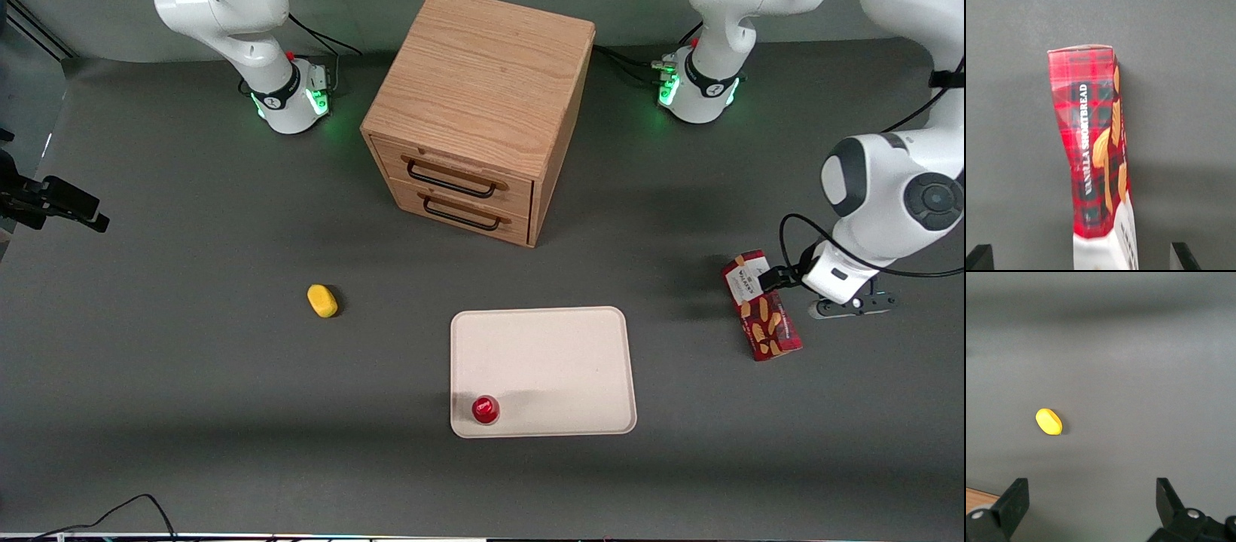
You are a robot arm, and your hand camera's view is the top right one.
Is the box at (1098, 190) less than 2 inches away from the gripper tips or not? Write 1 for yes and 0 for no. 1
